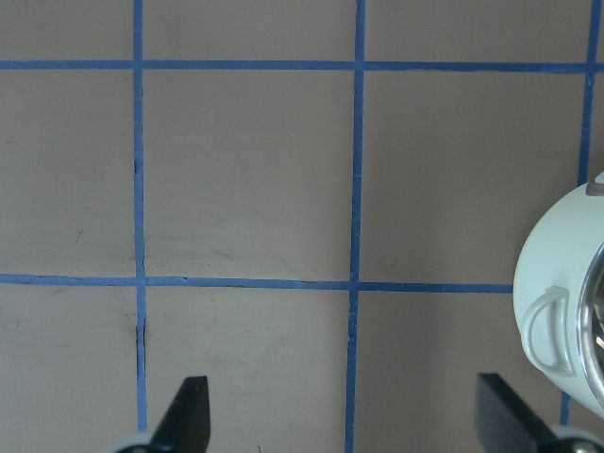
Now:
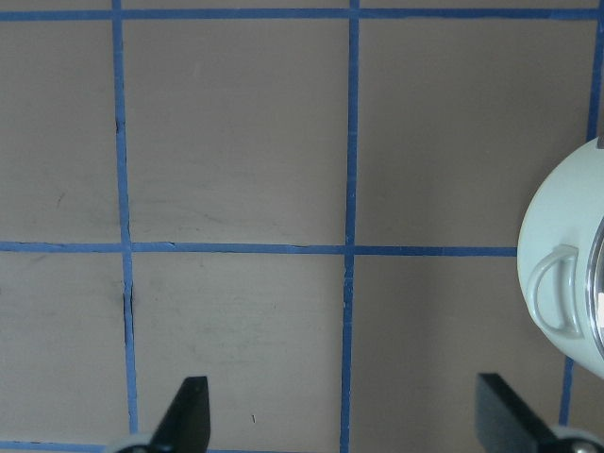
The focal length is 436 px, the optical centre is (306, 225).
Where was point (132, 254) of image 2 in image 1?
[146, 288]
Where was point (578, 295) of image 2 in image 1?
[569, 335]
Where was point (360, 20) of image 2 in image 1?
[365, 72]
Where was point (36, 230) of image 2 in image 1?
[55, 264]
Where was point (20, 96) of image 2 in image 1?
[44, 138]
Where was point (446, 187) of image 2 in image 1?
[446, 227]
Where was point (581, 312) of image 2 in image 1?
[573, 351]
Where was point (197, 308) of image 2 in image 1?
[207, 340]
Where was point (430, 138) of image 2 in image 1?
[430, 181]
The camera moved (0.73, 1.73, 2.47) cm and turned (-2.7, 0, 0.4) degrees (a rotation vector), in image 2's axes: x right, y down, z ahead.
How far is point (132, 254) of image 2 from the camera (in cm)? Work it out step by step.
In image 1: (146, 288)
Lens distortion: small
Corrected for the turn = (146, 288) rotated by (2.7, 0, -0.4) degrees = (147, 268)
Shift in x = 147 - 132 = 15 px
Pixels from centre = 147 - 306 = -159 px
Depth = (focal length · move right - pixels from centre · move ahead) / shift = (436 · 0.73 - (-159) · 2.47) / 15 = (318.28 - (-392.73)) / 15 = 711.01 / 15 = 47.4 cm
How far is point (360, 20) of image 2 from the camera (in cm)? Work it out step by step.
In image 1: (365, 72)
Lens distortion: small
Corrected for the turn = (365, 72) rotated by (2.7, 0, -0.4) degrees = (365, 48)
Shift in y = 48 - 20 = 28 px
Pixels from centre = 48 - 225 = -177 px
Depth = (focal length · move down - pixels from centre · move ahead) / shift = (436 · 1.73 - (-177) · 2.47) / 28 = (754.28 - (-437.19)) / 28 = 1191.47 / 28 = 42.6 cm
